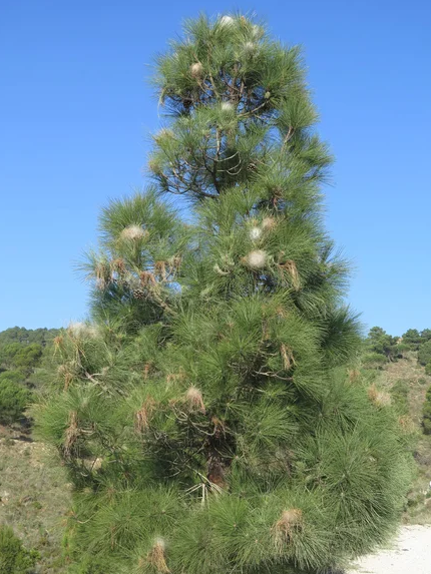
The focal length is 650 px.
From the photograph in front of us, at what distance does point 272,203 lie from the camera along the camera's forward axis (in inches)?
197

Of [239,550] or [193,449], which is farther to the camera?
[193,449]

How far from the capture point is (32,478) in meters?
18.8

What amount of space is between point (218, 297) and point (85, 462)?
1.56 meters

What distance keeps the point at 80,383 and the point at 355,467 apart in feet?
6.56

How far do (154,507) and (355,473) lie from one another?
1334 mm

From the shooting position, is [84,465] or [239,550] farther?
[84,465]

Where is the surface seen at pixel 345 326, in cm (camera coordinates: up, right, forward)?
(-30, 101, 511)

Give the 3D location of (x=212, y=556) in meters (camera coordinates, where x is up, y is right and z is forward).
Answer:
(-1.64, -0.02, 3.98)

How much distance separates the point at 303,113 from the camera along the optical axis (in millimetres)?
5392

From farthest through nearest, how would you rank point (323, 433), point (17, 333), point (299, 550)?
point (17, 333) > point (323, 433) > point (299, 550)

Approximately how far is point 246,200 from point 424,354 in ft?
136

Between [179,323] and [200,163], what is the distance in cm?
145

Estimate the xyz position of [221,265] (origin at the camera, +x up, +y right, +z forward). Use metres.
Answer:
(0.15, 0.04, 4.72)

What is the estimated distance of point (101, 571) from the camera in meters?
4.52

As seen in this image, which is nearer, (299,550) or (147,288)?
(299,550)

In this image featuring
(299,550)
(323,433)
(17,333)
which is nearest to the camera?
(299,550)

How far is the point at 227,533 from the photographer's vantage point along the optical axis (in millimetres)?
3920

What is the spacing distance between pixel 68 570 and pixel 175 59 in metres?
4.38

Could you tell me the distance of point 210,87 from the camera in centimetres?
575

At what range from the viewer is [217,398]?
170 inches

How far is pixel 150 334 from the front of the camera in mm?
4943

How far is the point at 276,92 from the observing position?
18.6 feet
